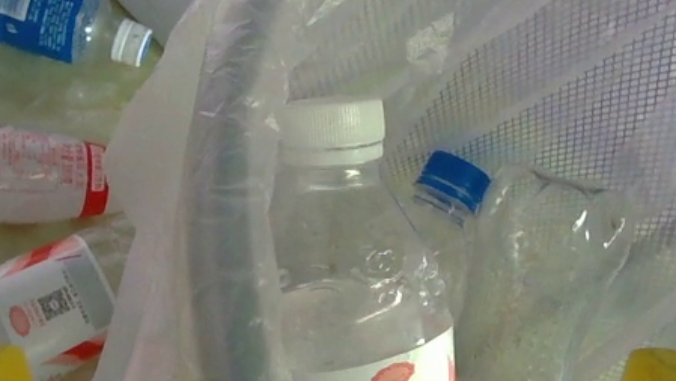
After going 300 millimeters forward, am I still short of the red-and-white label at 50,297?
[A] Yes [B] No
[B]
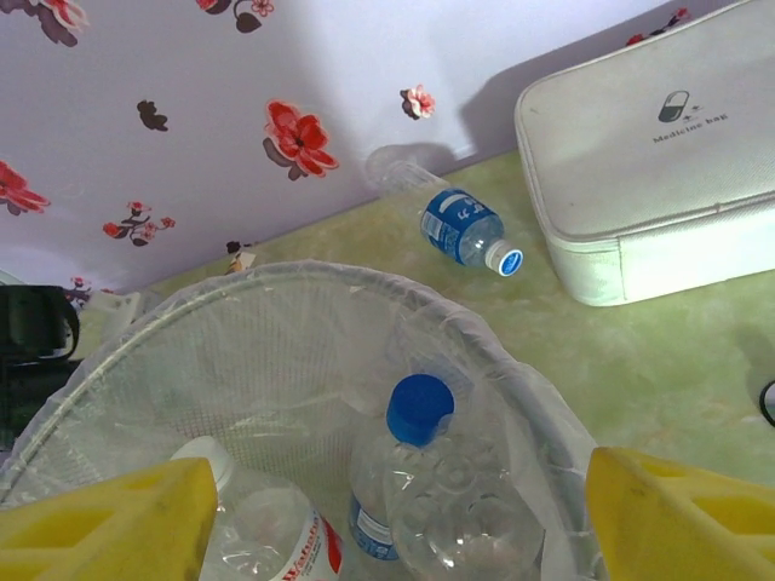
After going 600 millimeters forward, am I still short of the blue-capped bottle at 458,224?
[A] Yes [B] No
[B]
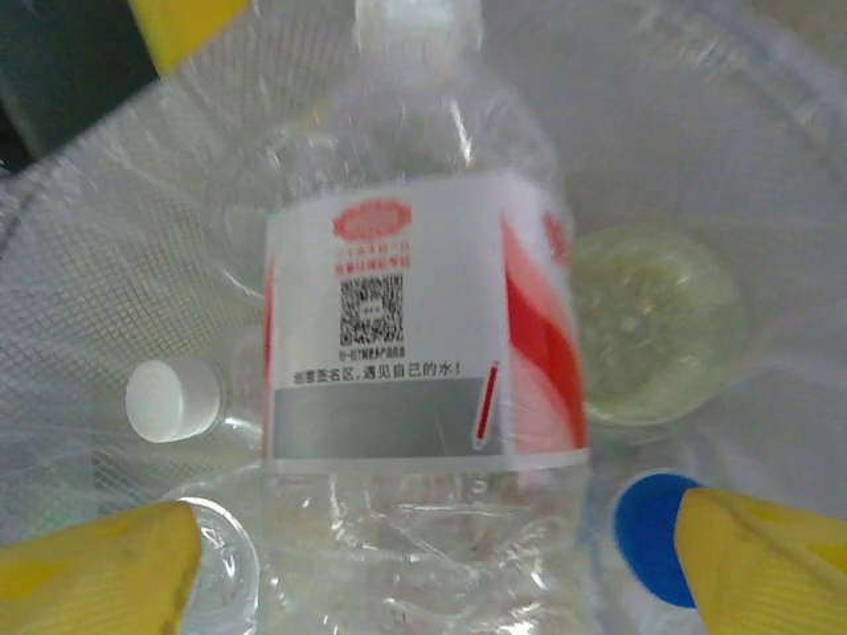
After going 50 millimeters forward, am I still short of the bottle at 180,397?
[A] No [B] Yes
[B]
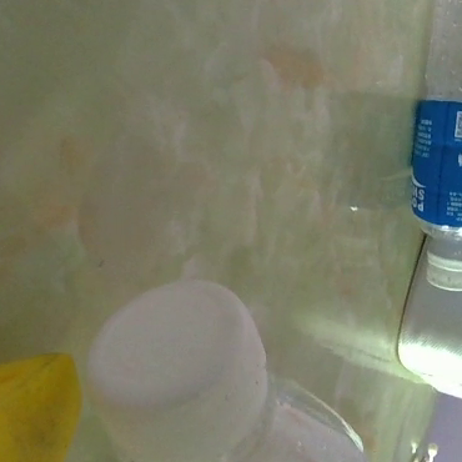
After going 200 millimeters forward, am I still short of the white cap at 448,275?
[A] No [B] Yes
[A]
